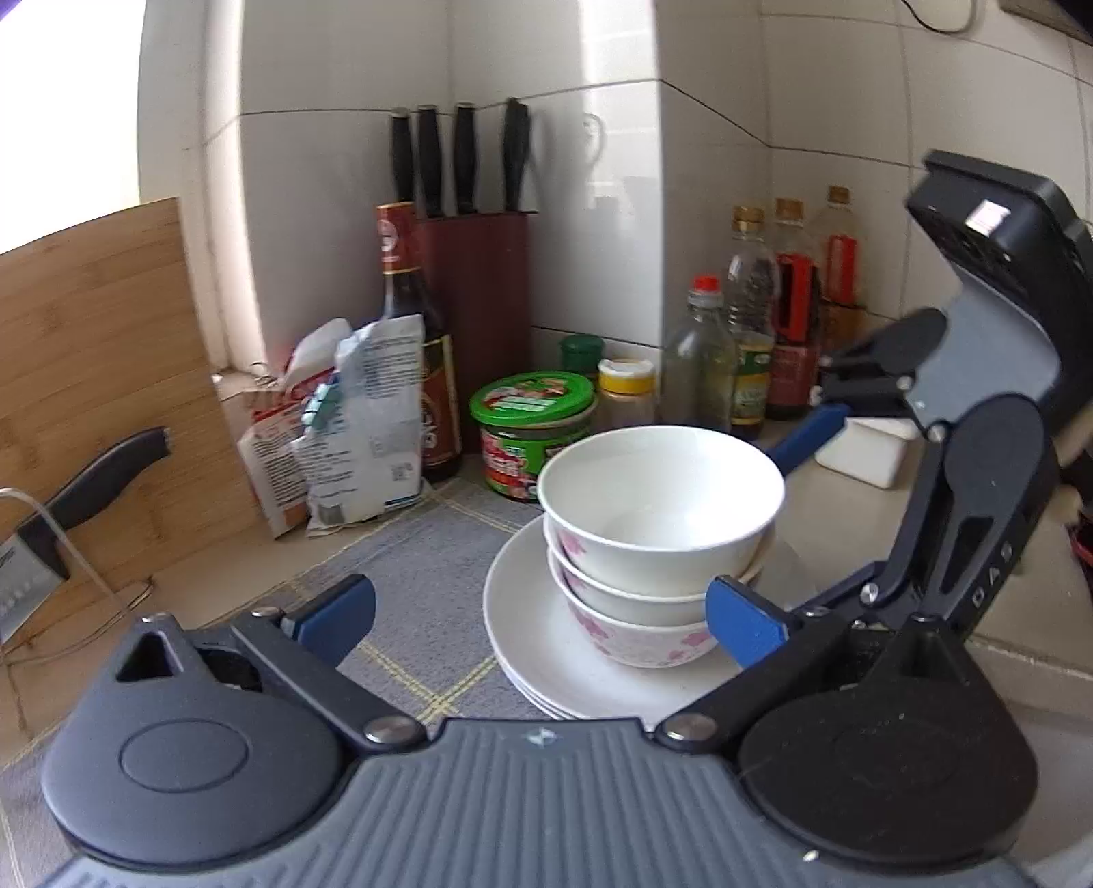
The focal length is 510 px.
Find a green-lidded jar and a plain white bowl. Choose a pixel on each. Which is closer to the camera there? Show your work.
Green-lidded jar: pixel (529, 417), depth: about 38.0 cm
Plain white bowl: pixel (654, 510), depth: about 25.9 cm
Compare the depths: 25.9 < 38.0
Closer: plain white bowl
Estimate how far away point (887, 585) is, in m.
0.126
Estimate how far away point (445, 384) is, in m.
0.423
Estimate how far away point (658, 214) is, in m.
0.393
